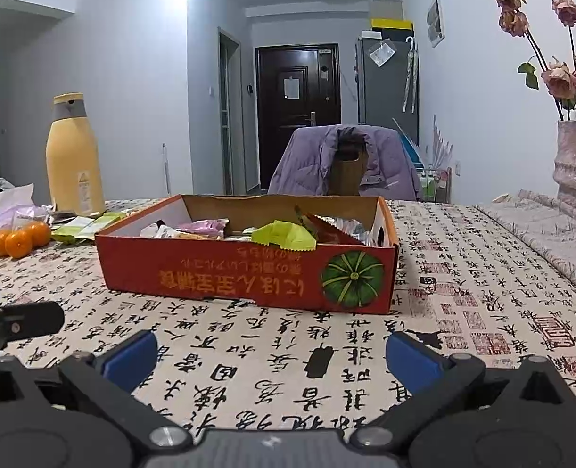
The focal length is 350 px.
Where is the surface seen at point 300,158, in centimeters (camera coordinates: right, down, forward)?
(5.0, -30.7, 139.8)

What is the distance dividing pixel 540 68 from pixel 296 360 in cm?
122.8

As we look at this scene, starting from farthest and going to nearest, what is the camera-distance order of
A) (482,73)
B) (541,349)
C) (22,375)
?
(482,73)
(541,349)
(22,375)

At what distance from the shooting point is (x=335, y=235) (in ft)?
1.140

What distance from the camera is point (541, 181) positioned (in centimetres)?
95.1

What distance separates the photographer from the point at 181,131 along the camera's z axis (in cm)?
287.5

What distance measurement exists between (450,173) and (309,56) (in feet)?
11.047

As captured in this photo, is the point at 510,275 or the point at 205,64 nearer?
the point at 510,275

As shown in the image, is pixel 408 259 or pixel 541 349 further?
pixel 408 259

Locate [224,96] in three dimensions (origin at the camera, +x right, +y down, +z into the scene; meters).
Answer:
(-0.712, -1.581, 3.774)

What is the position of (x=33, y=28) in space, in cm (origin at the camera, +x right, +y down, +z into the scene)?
(-285.1, -241.2, 269.5)

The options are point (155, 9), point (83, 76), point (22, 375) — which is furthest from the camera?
point (83, 76)

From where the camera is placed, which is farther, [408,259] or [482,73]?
[482,73]

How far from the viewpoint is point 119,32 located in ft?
8.687

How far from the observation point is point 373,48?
2.861 m

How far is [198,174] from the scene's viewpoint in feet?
10.302

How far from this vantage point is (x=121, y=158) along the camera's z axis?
3004mm

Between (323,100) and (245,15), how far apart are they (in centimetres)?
167.1

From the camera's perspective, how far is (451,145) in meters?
2.009

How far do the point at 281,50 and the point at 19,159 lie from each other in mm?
3779

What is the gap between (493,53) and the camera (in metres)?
1.221

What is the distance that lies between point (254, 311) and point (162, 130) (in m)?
2.942

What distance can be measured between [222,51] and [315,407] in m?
4.231
